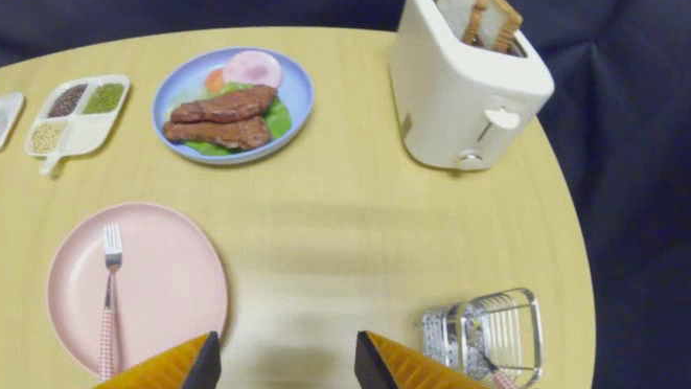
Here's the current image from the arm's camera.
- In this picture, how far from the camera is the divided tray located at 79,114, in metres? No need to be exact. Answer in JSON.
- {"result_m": 0.35}
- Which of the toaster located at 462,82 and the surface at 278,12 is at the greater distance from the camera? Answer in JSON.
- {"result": "surface at 278,12"}
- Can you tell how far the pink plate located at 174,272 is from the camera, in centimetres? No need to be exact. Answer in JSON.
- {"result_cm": 30}
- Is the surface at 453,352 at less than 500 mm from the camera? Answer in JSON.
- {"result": true}
